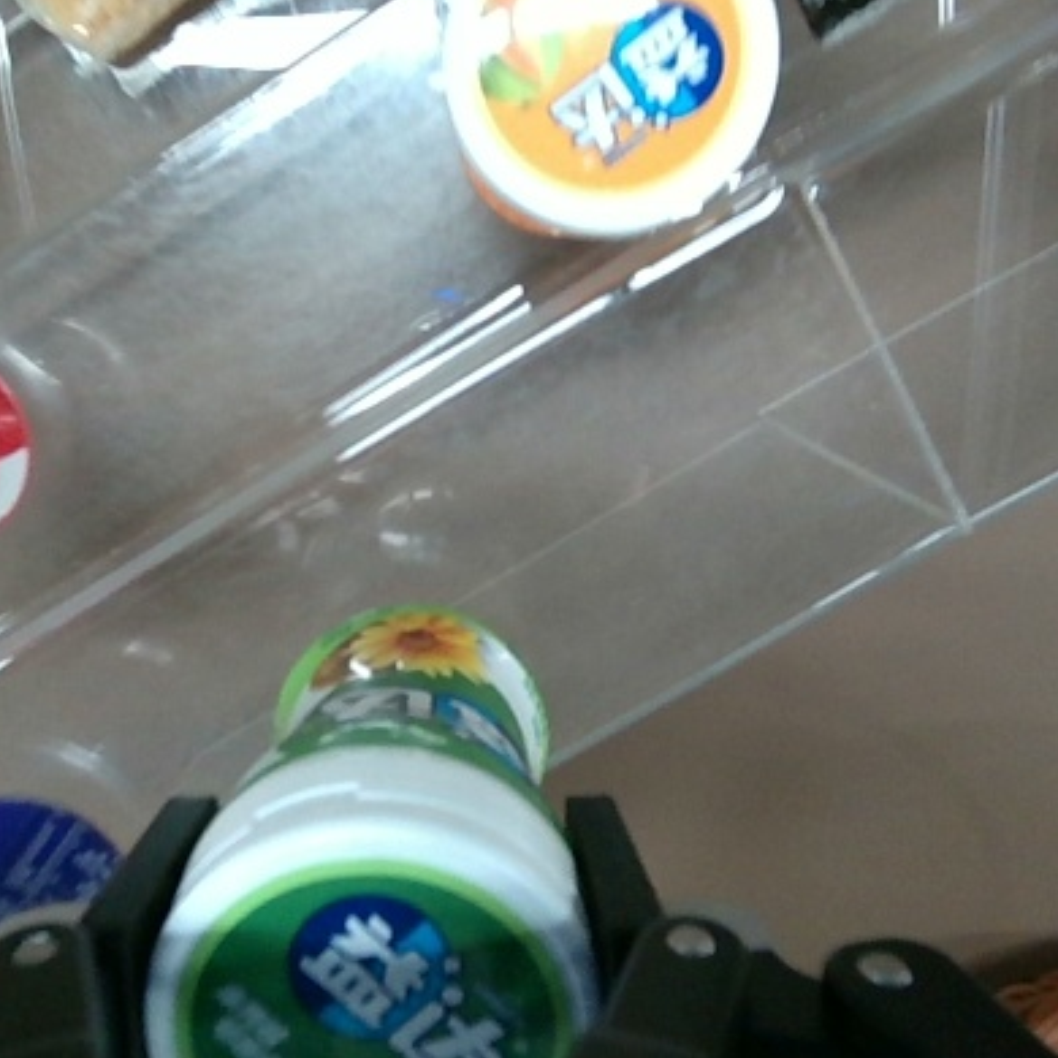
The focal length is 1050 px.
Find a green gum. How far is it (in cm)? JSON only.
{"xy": [392, 896], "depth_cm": 11.6}
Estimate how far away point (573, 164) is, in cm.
17.0
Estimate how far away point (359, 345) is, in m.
0.342
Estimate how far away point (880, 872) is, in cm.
37.5
